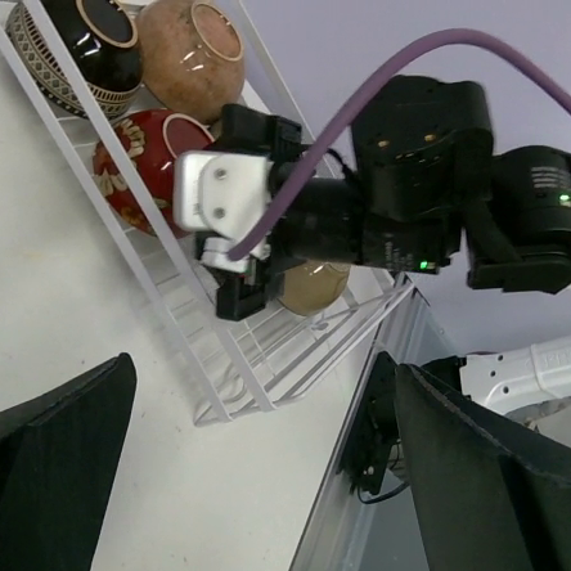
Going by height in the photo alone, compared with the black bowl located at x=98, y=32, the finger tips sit lower.
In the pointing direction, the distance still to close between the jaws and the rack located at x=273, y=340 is 10.3 inches.
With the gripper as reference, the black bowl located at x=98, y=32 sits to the left.
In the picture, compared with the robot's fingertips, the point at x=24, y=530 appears lower.
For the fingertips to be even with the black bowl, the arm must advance 13.1 inches.
